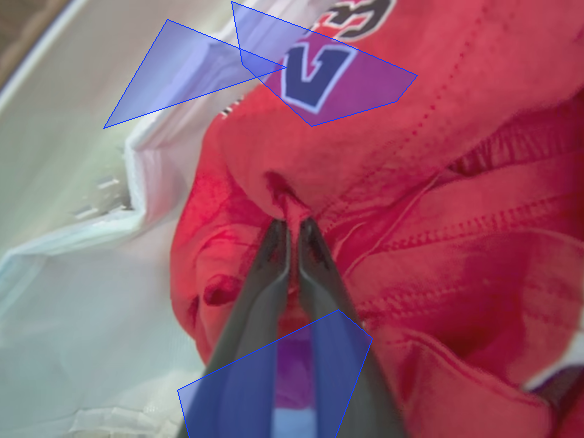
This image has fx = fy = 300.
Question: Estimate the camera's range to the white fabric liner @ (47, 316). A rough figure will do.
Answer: 9 cm

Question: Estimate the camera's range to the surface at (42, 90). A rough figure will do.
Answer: 5 cm

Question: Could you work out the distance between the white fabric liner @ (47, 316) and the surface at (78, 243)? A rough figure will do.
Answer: 3 cm

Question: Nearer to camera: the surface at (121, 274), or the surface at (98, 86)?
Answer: the surface at (98, 86)

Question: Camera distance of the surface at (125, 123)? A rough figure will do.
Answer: 7 cm

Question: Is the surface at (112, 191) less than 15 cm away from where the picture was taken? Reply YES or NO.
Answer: YES

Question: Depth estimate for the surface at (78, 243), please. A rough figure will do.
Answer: 8 cm

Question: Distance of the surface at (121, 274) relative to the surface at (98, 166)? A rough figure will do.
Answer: 4 cm

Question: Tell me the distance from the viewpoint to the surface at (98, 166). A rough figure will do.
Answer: 8 cm

